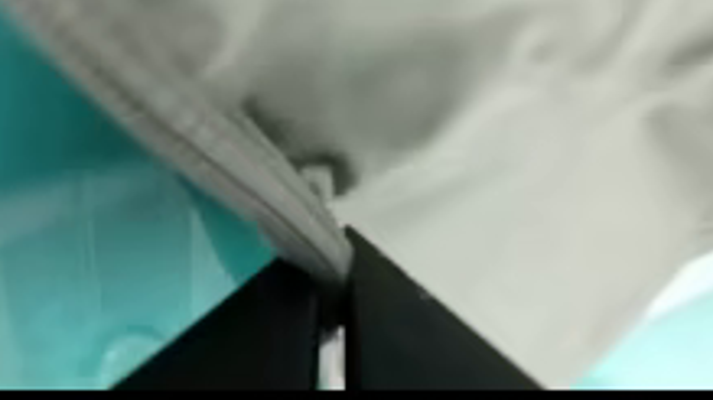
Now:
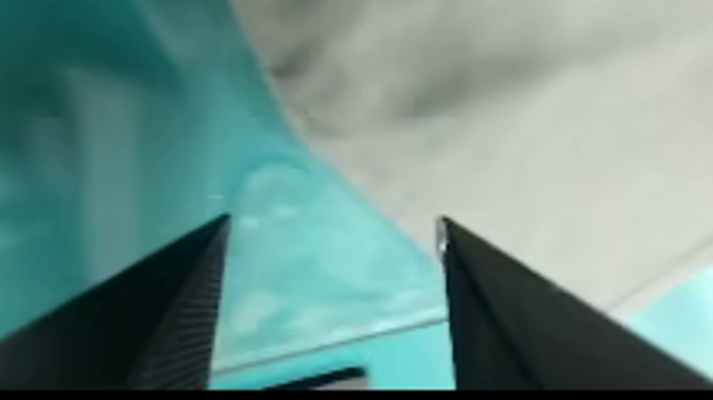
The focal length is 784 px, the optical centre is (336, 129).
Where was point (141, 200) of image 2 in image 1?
out of view
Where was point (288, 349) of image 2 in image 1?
out of view
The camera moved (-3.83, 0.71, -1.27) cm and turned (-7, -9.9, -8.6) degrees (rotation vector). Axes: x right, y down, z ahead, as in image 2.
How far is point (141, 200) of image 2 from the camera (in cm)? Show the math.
In image 1: out of view, so can't triangulate
Depth ≈ 19.2 cm
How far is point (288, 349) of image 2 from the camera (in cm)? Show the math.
In image 1: out of view, so can't triangulate
Depth ≈ 25.1 cm
